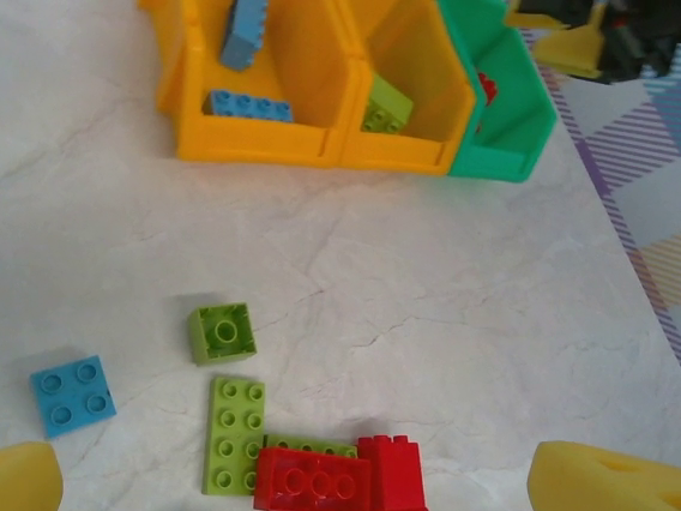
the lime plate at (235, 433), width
I'd estimate 33 millimeters.

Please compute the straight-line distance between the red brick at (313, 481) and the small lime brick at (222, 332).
About 98 millimeters apart.

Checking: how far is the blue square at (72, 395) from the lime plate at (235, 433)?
About 89 millimeters.

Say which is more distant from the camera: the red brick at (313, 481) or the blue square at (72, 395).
The red brick sits farther back.

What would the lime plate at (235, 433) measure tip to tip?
Maybe 64 millimeters.

